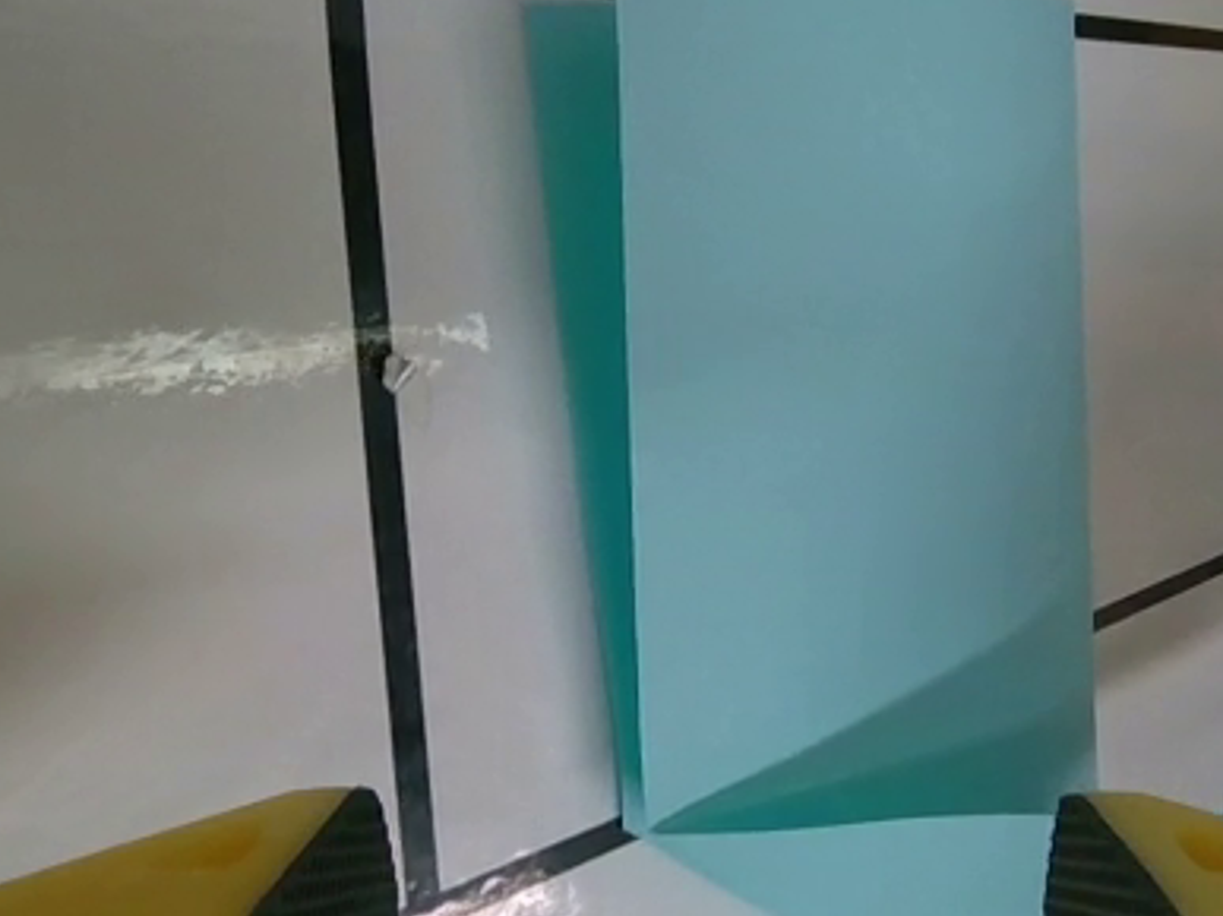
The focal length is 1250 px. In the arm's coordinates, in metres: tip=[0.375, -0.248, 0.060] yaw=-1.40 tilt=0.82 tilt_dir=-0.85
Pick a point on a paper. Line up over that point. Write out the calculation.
Paper: at (851, 418)
Going straight down, the gripper lands at: (401, 697)
Error right in the picture ≈ 0.062 m
Error up in the picture ≈ 0.026 m
Picture right, in the arm's axes = (cos(yaw), sin(yaw)) = (cos(-1.40), sin(-1.40)) = (0.170, -0.985)
Picture up, in the arm's axes = (-sin(yaw), cos(yaw)) = (0.985, 0.170)
Move = error right × picture right + error up × picture up = 0.062 × (0.170, -0.985) + 0.026 × (0.985, 0.170) = (0.036, -0.057) m
New position = tip + move = (0.375, -0.248) + (0.036, -0.057) = (0.411, -0.305) m
Distance to move = √(0.036² + (-0.057)²) = 0.067 m
Already lined up (within 0.02 m)? 0.067 ≥ 0.02, so no
